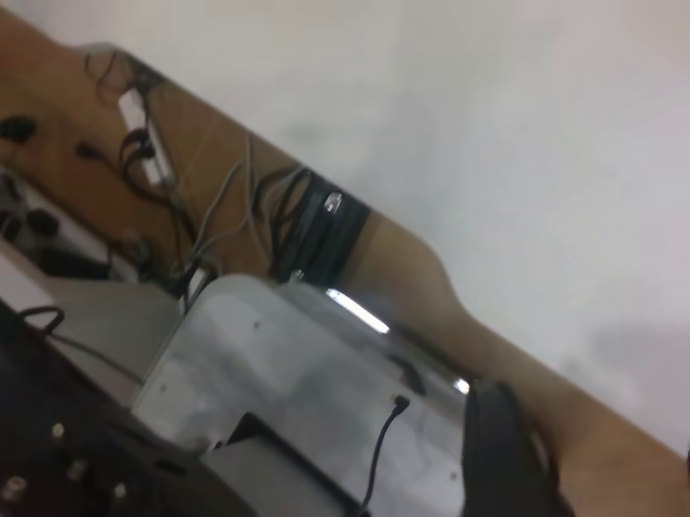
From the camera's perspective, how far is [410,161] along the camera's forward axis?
459mm

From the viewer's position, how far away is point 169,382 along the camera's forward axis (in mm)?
901

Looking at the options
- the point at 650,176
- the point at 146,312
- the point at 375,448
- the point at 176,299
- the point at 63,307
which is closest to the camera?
the point at 650,176

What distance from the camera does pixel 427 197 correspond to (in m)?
0.453

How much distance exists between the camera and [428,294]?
144.2 cm

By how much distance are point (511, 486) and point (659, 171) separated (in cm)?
36.7

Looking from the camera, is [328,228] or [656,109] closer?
[656,109]

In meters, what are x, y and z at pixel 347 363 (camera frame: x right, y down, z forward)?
(0.011, 0.124, 0.814)

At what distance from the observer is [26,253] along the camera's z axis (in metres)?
1.517

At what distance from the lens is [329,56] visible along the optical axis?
485 mm

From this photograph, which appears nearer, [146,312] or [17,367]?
[17,367]

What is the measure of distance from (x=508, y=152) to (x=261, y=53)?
0.205 meters

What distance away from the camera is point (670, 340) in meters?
0.395

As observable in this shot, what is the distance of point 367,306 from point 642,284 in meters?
1.099

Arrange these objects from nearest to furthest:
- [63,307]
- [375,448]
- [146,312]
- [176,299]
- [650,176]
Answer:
[650,176] < [375,448] < [63,307] < [146,312] < [176,299]

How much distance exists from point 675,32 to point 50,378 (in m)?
0.456

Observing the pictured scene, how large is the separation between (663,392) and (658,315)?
0.152ft

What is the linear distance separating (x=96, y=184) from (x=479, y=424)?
1.680 metres

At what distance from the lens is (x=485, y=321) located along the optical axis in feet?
1.430

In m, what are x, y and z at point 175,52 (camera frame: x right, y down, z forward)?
(-0.132, -0.172, 0.534)

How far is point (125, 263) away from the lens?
1552mm

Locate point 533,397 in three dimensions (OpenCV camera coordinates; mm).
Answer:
(399, 276, 1358)

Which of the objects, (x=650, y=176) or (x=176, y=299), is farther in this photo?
(x=176, y=299)
